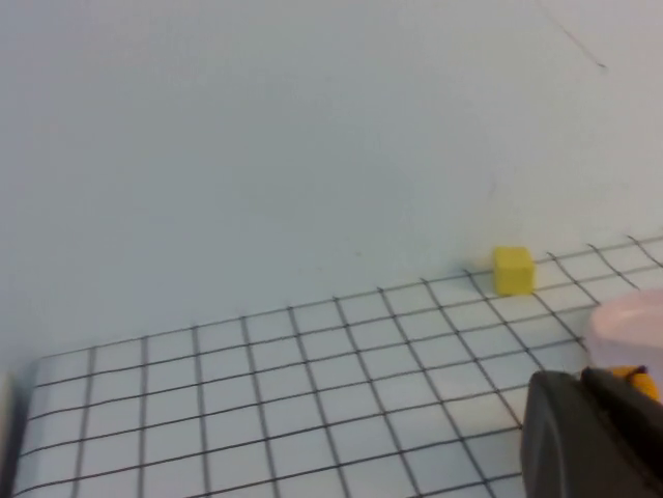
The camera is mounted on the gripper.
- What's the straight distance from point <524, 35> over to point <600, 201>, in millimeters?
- about 218 mm
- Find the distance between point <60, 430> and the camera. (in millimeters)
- about 535 mm
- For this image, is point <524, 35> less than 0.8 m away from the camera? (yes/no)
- yes
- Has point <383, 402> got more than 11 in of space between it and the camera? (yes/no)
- yes
